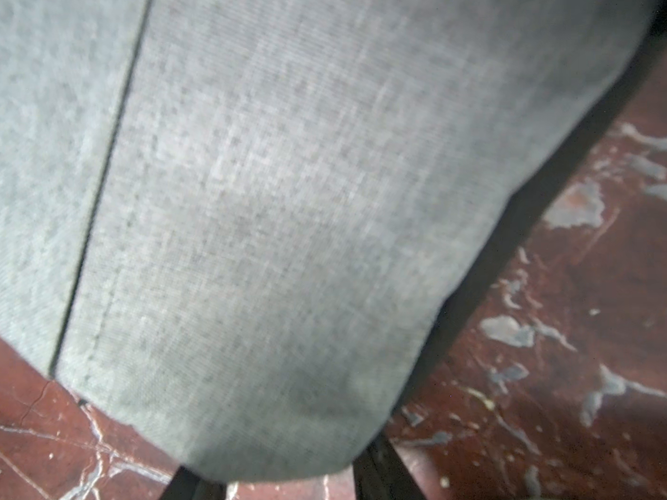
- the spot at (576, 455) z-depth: 10cm.
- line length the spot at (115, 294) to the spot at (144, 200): 2cm.
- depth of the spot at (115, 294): 7cm.
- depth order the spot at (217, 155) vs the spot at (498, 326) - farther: The spot at (498, 326).
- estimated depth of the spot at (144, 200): 6cm.
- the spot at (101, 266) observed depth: 6cm.
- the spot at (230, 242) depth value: 7cm.
